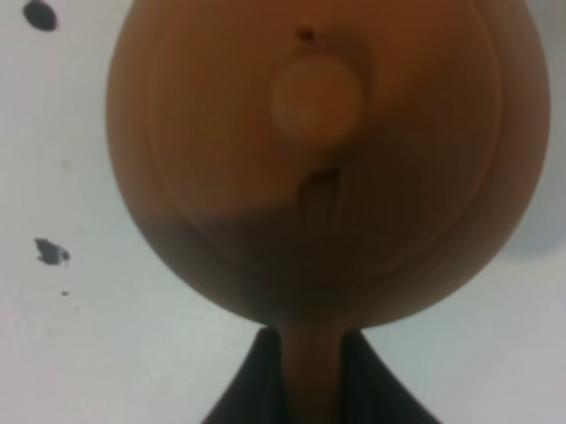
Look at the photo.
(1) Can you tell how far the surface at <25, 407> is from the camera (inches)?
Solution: Its depth is about 7.5 in.
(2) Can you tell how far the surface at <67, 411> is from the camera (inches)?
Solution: Its depth is about 7.4 in.
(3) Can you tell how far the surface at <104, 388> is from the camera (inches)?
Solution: Its depth is about 7.3 in.
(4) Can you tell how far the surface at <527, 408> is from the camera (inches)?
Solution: Its depth is about 6.7 in.
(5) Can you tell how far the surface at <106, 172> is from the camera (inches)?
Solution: Its depth is about 6.6 in.
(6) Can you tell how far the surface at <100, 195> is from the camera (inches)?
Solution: Its depth is about 6.7 in.
